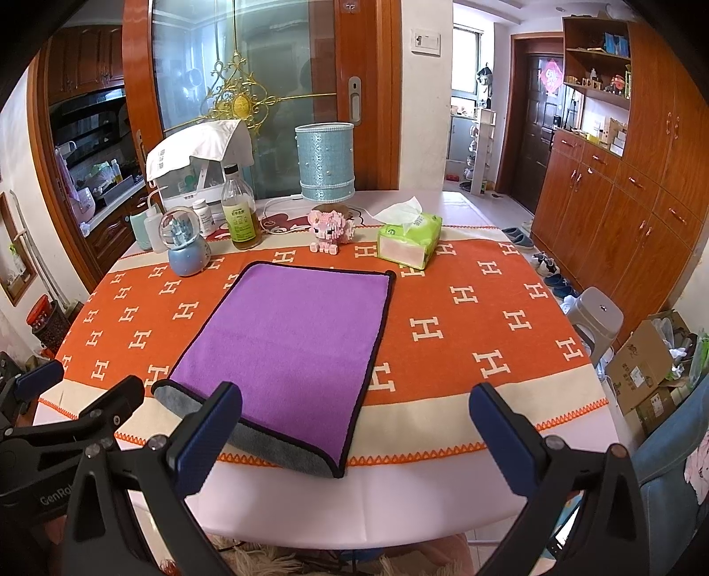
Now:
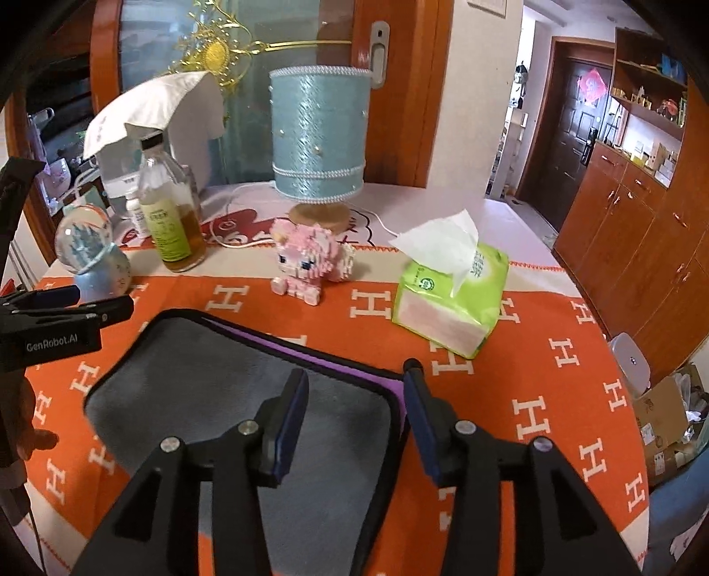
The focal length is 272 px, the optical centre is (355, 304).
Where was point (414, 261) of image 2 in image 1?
[385, 223]
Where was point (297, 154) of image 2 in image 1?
[317, 176]
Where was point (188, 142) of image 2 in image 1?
hidden
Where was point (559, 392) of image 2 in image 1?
[484, 285]
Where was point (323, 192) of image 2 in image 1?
[332, 196]
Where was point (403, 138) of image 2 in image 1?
[378, 157]
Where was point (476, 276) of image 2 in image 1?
[416, 225]
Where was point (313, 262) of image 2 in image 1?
[333, 230]
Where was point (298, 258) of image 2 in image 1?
[325, 228]
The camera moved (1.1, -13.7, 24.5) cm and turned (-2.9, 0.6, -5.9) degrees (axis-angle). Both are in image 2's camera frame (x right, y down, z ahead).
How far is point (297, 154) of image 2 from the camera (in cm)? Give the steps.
In image 1: (317, 176)
Lens distortion: too large to triangulate
Depth ≈ 29.7 cm
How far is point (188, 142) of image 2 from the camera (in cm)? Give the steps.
In image 1: hidden, so can't triangulate
Depth ≈ 39.0 cm
